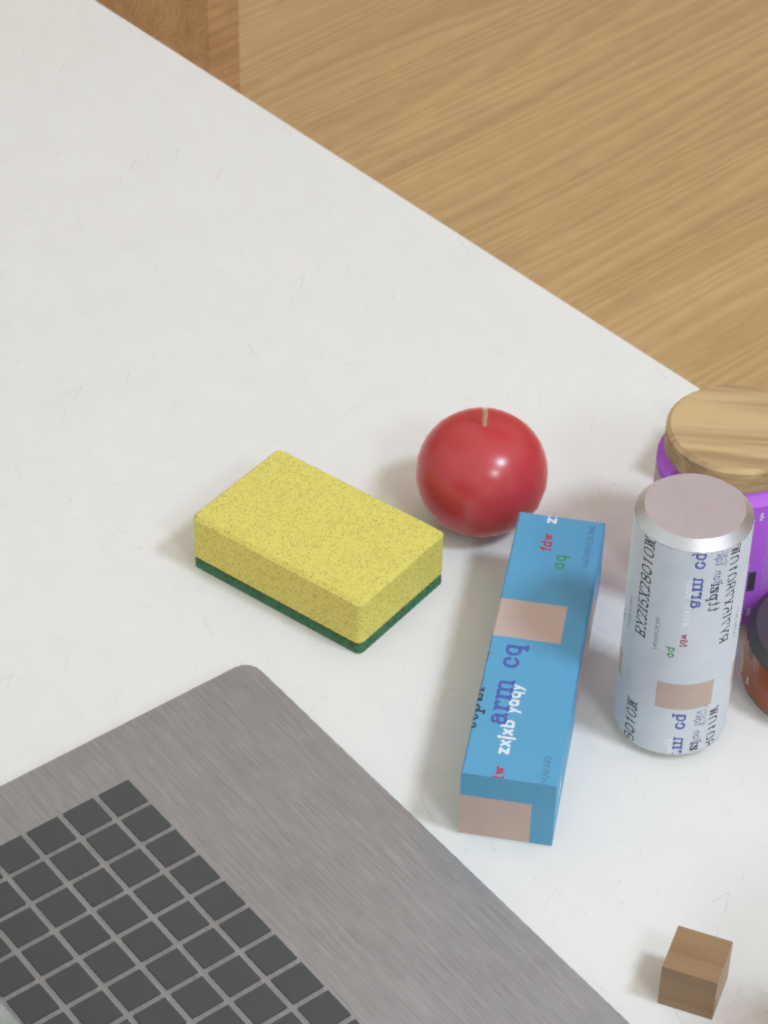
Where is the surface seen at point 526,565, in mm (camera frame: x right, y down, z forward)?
(69, 26, 1282)

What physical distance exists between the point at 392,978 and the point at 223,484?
0.35 meters

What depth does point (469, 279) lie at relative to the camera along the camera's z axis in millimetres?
1530

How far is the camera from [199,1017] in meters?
1.11

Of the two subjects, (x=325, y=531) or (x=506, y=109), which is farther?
(x=506, y=109)

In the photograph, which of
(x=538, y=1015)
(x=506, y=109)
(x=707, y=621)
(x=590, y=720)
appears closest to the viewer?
(x=538, y=1015)

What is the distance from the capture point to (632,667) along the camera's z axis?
1.22m

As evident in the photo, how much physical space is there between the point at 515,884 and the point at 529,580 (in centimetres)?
16.3

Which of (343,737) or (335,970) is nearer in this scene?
(335,970)

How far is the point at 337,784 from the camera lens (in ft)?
3.96

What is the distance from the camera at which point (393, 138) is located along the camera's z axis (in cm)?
306.9

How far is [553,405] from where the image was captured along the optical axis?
144.2 cm

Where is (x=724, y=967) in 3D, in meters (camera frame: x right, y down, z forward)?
(0.144, 0.192, 1.119)

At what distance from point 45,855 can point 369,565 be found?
22.3 cm

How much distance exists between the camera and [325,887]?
1161mm

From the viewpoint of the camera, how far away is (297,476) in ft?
4.39

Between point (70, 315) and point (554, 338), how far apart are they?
0.895 ft
